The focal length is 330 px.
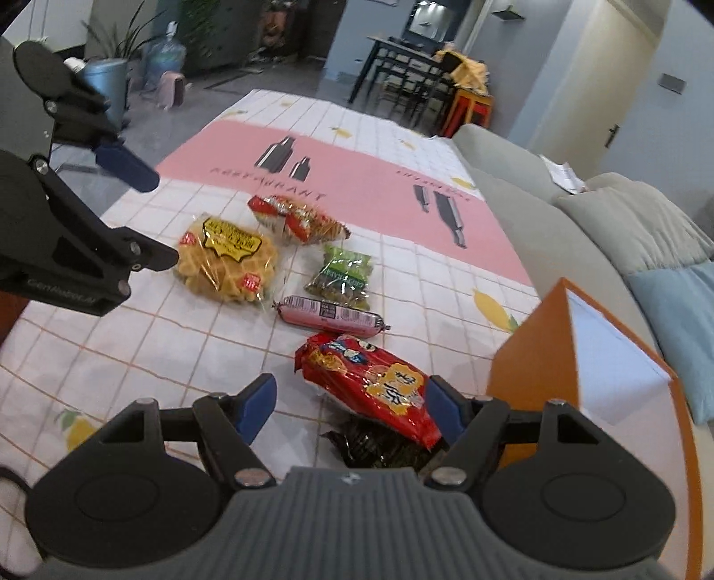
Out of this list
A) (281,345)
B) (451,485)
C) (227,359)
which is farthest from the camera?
(281,345)

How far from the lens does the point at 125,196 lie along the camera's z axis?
32.4cm

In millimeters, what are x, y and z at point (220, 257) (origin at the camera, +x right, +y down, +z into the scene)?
(-109, -37, 258)

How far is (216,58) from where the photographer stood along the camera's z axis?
223.9 cm

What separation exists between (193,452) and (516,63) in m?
3.196

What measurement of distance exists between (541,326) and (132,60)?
2.730 m

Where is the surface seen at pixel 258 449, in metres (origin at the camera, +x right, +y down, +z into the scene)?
(-0.061, 0.095, 0.195)

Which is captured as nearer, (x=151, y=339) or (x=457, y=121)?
(x=151, y=339)

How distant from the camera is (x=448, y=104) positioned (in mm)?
2619

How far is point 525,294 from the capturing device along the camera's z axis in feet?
1.462

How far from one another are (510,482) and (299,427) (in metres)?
0.186

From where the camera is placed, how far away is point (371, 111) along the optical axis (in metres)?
2.914

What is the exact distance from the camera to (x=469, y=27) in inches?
121.84

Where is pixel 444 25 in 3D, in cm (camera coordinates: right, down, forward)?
(130.6, -394.8, 339.8)

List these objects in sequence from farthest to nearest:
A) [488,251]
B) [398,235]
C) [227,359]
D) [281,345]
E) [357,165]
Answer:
1. [357,165]
2. [488,251]
3. [398,235]
4. [281,345]
5. [227,359]

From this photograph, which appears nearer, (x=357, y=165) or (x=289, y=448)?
(x=289, y=448)

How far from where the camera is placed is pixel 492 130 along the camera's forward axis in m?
2.326

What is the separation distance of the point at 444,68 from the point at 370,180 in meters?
2.825

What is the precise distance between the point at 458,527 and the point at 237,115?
761 mm

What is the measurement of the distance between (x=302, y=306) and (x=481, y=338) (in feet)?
0.647

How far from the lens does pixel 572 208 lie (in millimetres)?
872

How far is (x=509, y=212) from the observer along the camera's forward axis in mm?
683

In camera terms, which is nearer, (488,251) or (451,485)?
(451,485)
